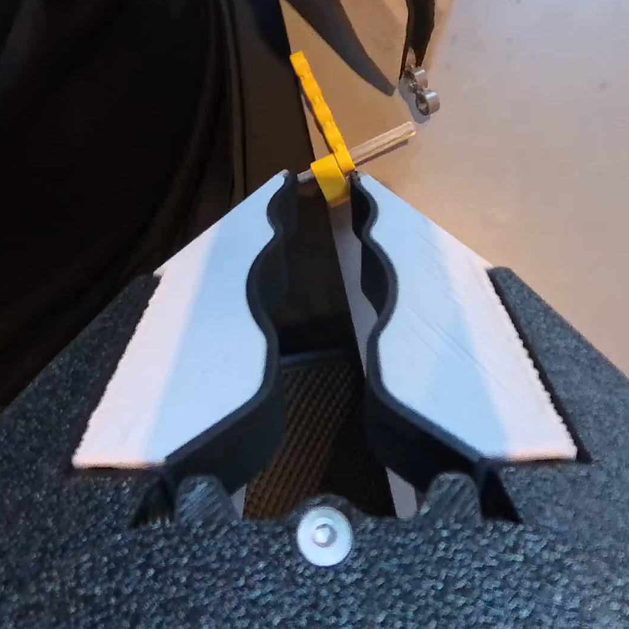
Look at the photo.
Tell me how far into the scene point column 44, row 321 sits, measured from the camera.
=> That's 21.6 centimetres.
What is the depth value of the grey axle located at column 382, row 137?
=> Approximately 14.9 centimetres.
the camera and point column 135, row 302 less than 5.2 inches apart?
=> Yes
